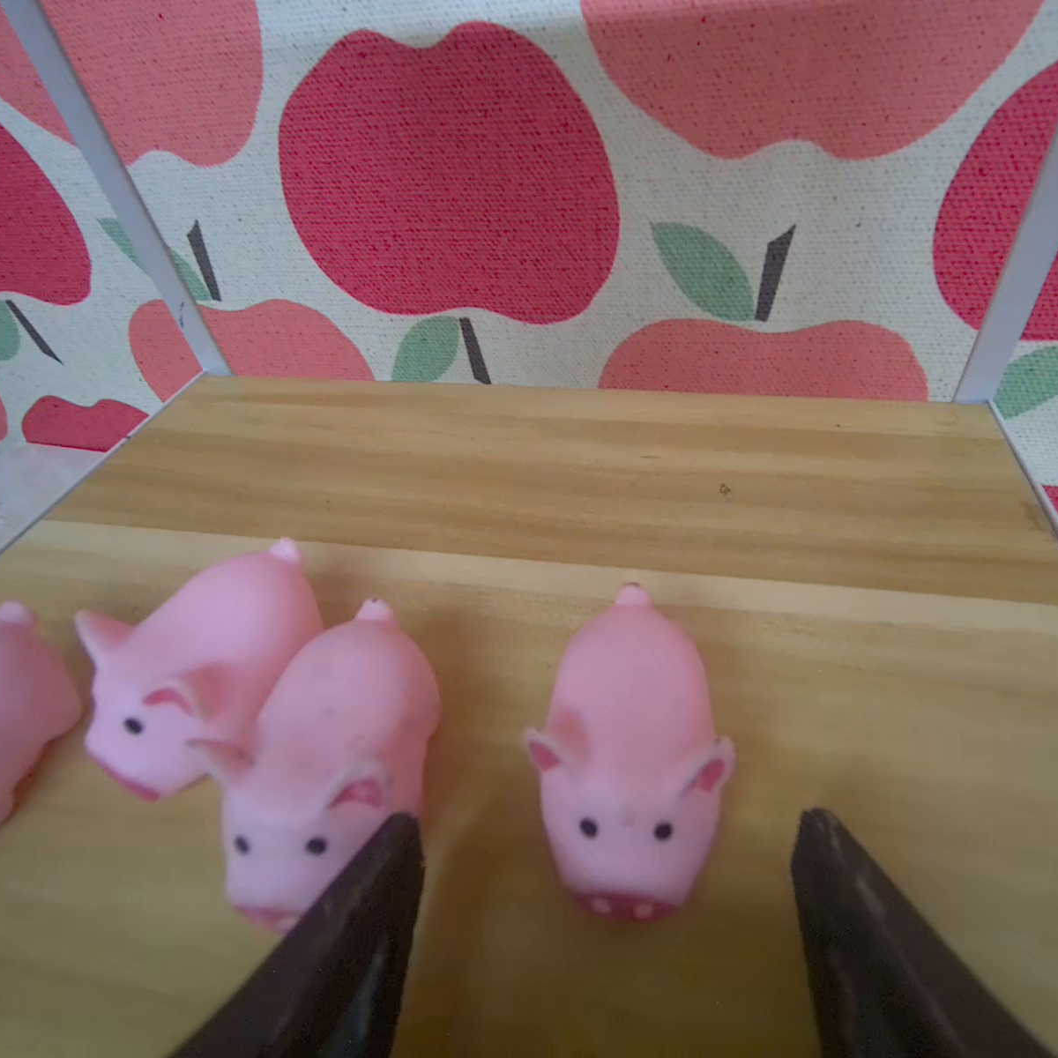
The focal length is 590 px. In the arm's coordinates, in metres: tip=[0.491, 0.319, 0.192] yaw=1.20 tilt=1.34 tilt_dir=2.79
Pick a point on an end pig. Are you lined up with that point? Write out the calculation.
End pig: at (627, 733)
Spot straight below the gripper: (599, 840)
Error right in the picture ≈ 0.005 m
Error up in the picture ≈ 0.011 m
Picture right, in the arm's axes = (cos(yaw), sin(yaw)) = (cos(1.20), sin(1.20)) = (0.362, 0.932)
Picture up, in the arm's axes = (-sin(yaw), cos(yaw)) = (-0.932, 0.362)
Move = error right * picture right + error up * picture up = 0.005 * (0.362, 0.932) + 0.011 * (-0.932, 0.362) = (-0.008, 0.009) m
Target = tip + move = (0.491, 0.319) + (-0.008, 0.009) = (0.483, 0.328) m
Length of the move = sqrt((-0.008)^2 + 0.009^2) = 0.012 m
Lined up (within 0.02 m)? 0.012 < 0.02, so yes
